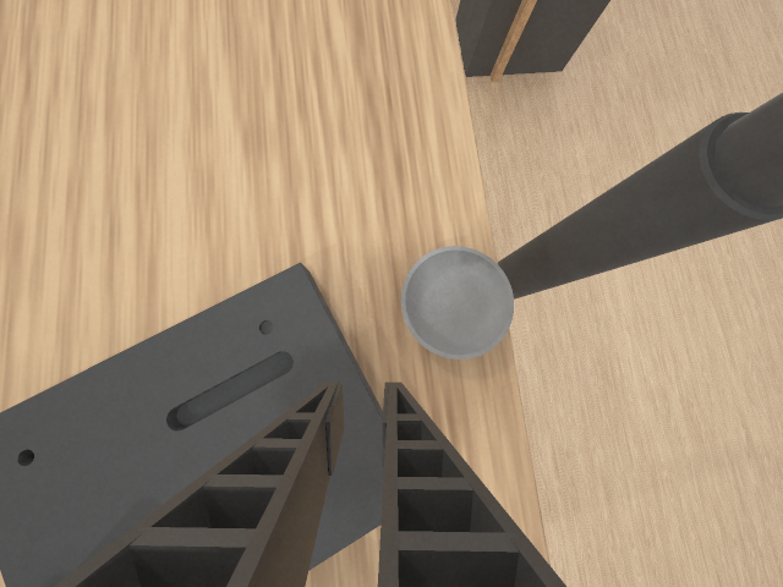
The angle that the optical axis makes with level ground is 81 deg.
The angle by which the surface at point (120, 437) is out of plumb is 90 deg.
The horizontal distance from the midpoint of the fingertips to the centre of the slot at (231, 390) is 0.08 metres.
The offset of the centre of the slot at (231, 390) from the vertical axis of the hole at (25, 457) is 0.11 metres.
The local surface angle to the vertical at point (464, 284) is 90 deg.
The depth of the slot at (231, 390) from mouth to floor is 0.01 metres.
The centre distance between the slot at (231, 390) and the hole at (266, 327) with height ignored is 0.04 metres.
